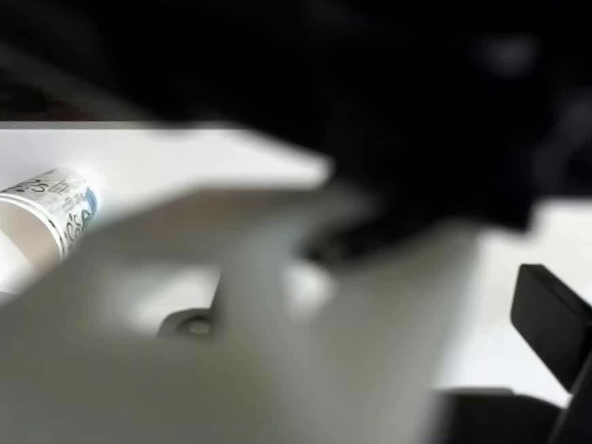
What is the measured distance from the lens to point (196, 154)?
0.505m

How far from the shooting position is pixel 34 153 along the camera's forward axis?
50.1cm

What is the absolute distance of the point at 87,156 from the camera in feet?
1.653

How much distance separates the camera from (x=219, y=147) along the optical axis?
504mm

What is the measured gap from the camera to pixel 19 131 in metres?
0.495

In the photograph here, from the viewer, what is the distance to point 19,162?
505 millimetres

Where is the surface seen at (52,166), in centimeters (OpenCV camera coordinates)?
(-25.2, -5.7, 50.8)

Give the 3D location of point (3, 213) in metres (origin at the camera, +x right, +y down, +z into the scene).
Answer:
(-0.271, -0.008, 0.454)

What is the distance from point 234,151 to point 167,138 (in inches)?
2.71

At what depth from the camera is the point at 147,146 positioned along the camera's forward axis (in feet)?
1.644

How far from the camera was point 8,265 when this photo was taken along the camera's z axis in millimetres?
480

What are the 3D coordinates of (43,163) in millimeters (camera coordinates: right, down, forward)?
(-261, -60, 507)

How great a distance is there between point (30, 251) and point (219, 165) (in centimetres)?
20.4

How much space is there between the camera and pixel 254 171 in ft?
1.682
